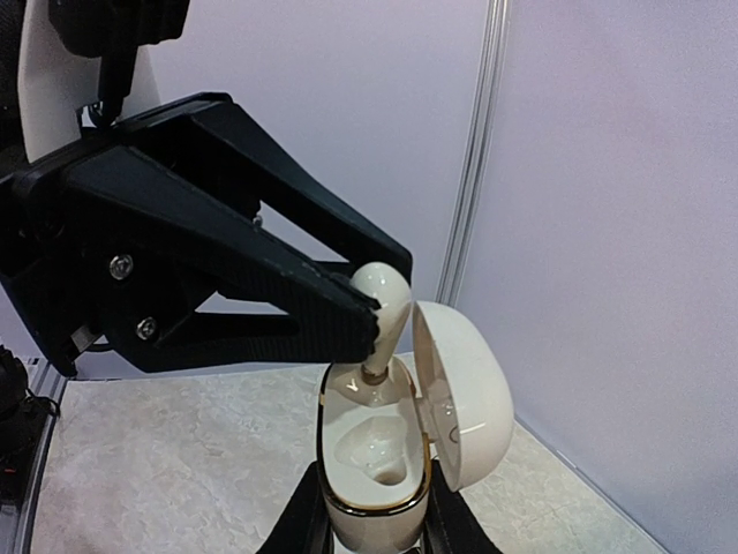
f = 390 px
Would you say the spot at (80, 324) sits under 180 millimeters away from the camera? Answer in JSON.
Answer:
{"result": true}
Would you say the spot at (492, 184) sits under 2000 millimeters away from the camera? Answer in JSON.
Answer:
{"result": true}
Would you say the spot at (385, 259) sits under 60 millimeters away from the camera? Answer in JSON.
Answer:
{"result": false}
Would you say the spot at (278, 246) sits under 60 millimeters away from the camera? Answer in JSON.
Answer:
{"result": false}
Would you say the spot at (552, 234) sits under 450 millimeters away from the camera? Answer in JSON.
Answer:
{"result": false}
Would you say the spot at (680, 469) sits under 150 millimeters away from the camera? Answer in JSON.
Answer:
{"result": false}
